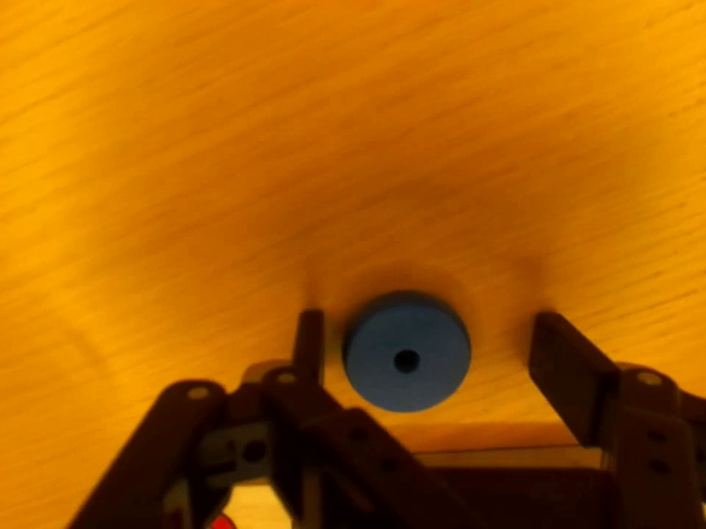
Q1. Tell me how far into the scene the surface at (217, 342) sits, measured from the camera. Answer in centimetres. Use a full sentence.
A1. The camera's distance to the surface at (217, 342) comes out to 16.7 cm.

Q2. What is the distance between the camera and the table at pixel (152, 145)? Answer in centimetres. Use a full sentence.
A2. Relative to the camera, the table at pixel (152, 145) sits at a depth of 14.4 cm.

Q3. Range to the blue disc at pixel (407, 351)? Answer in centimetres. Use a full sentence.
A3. The blue disc at pixel (407, 351) sits 16.7 cm from the camera.

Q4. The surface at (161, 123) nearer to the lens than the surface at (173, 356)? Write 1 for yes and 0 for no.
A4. 1

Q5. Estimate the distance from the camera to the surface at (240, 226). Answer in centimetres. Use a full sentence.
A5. The surface at (240, 226) has a depth from the camera of 15.4 cm.

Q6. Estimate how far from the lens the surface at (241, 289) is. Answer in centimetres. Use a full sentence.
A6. From the viewpoint of this photo, the surface at (241, 289) is 16.1 cm away.

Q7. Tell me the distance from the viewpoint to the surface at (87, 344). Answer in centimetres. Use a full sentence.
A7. From the lens, the surface at (87, 344) is about 16.6 cm away.

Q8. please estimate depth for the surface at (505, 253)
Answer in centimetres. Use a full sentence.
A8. In camera coordinates, the surface at (505, 253) has a depth of 16.0 cm.

